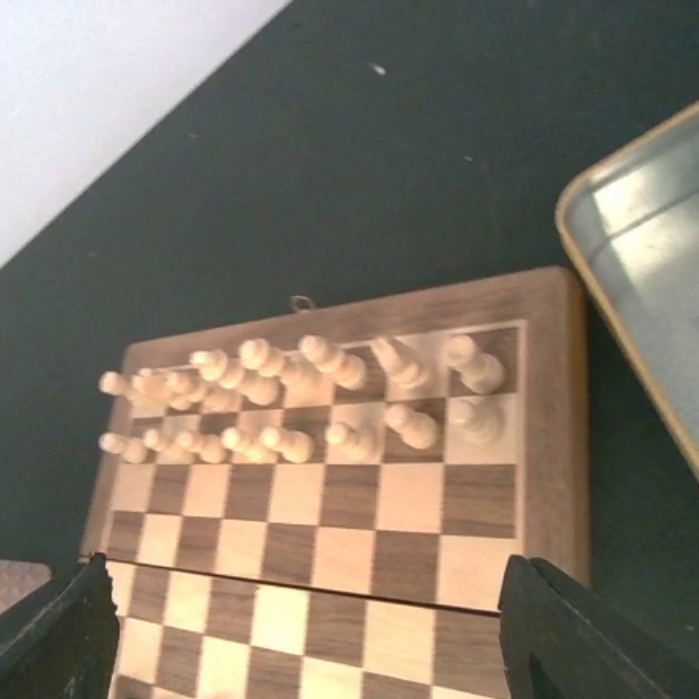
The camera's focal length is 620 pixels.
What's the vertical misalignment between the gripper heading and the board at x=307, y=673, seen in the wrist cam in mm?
Looks like 162 mm down.
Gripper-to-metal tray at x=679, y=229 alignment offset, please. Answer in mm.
About 159 mm to the right and 16 mm up.
